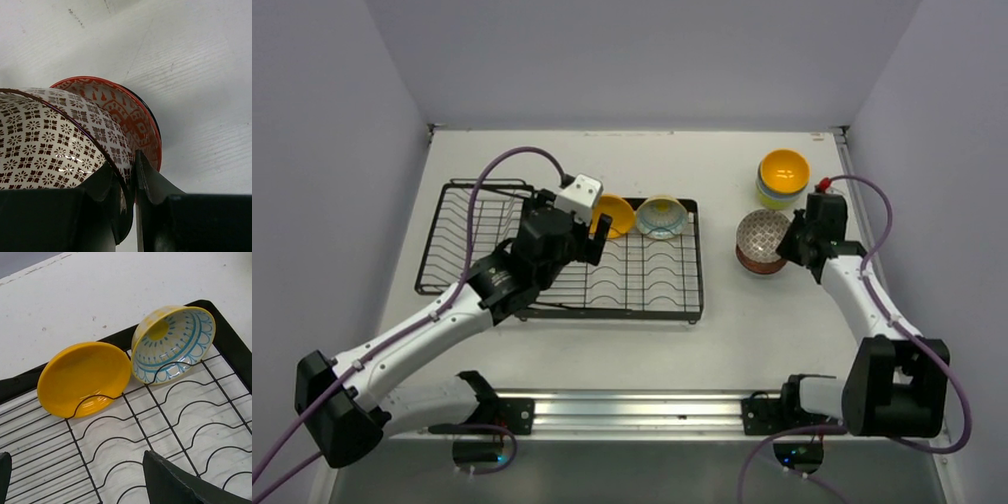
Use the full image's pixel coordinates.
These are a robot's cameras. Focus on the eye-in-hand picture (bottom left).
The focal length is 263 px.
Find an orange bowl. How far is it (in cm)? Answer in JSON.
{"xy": [85, 379], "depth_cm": 35.6}
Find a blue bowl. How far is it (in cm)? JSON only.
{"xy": [173, 343], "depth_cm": 38.8}
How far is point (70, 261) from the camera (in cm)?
51.3
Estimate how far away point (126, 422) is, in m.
0.383
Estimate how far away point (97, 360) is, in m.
0.329
